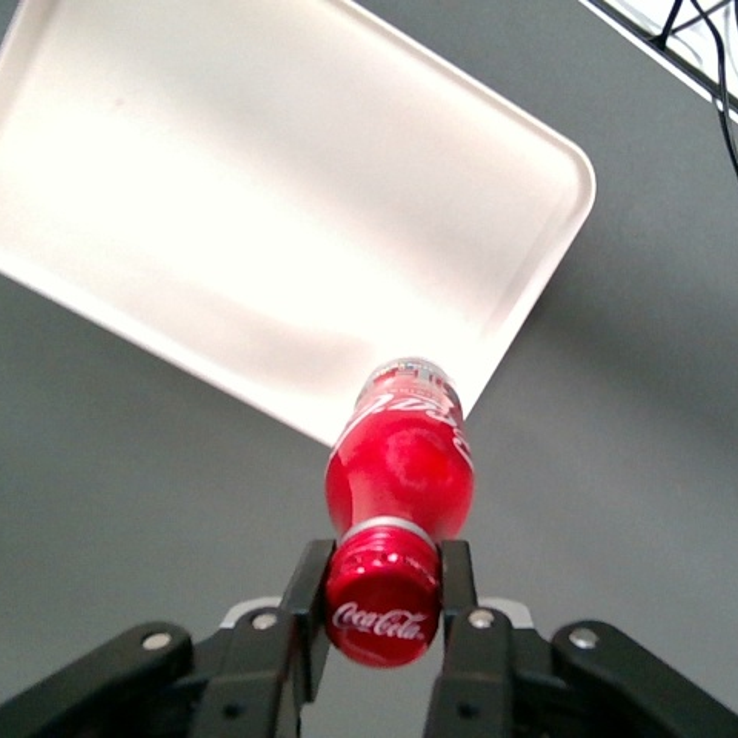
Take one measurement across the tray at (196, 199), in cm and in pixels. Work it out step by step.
True size: about 37.1 cm
Opposite edges: (2, 45), (523, 321)
Size in the image = sqrt((523 - 2)^2 + (321 - 45)^2) = 590 px
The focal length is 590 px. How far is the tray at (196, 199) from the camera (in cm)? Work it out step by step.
Distance = focal length * true size / size in the image = 590 * 37.1 / 590 = 37.1 cm
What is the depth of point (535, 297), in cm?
41.0
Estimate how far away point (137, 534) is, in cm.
42.7
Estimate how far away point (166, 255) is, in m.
0.392
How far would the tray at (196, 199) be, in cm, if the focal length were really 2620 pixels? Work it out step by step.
Distance = focal length * true size / size in the image = 2620 * 37.1 / 590 = 164.7 cm
